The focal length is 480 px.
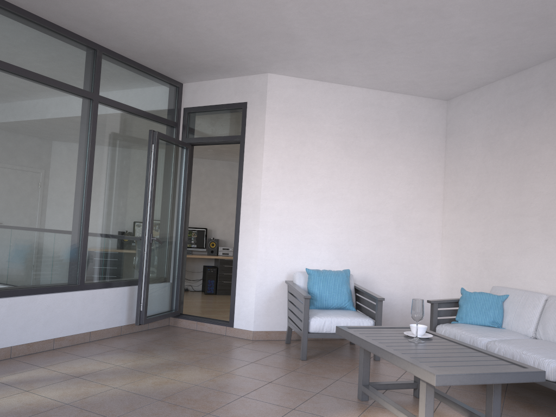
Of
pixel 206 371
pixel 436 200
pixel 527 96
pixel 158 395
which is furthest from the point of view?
pixel 436 200

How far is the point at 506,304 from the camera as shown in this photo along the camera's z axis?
14.5 feet

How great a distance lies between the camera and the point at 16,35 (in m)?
4.00

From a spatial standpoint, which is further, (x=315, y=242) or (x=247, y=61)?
(x=315, y=242)

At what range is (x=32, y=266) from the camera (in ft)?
13.7

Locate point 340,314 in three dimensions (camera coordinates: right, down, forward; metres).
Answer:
(0.60, 1.02, 4.64)

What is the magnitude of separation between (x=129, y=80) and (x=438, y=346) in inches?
157

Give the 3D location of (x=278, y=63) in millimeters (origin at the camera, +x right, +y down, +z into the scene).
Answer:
(8, -1496, 4959)

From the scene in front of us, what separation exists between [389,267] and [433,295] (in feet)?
2.25

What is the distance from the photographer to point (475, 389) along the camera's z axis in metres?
3.85

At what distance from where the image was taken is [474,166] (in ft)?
17.6

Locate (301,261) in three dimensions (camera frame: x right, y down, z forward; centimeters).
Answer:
(26, 58, 532)

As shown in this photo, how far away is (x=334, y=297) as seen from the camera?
4854mm

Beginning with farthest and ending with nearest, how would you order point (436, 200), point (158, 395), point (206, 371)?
point (436, 200) → point (206, 371) → point (158, 395)

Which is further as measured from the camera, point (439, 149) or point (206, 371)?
point (439, 149)

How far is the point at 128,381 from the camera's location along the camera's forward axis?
354 cm

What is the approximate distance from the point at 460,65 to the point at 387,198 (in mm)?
1654

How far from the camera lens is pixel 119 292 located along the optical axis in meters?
4.99

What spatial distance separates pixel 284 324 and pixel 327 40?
9.64 ft

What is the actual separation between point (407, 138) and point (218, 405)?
12.7 feet

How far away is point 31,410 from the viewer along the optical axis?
291 cm

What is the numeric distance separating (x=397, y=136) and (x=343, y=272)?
183 cm

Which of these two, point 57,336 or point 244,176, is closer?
point 57,336
